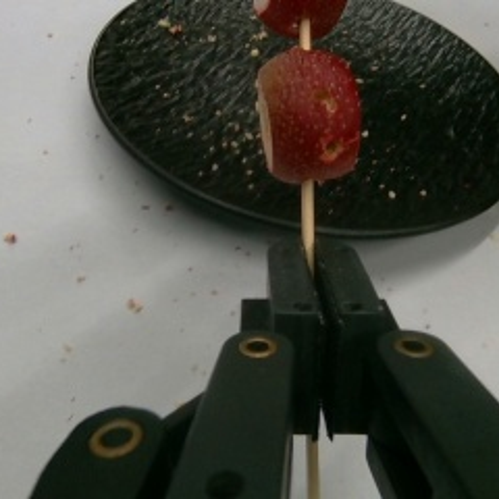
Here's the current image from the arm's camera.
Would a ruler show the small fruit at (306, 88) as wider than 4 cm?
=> no
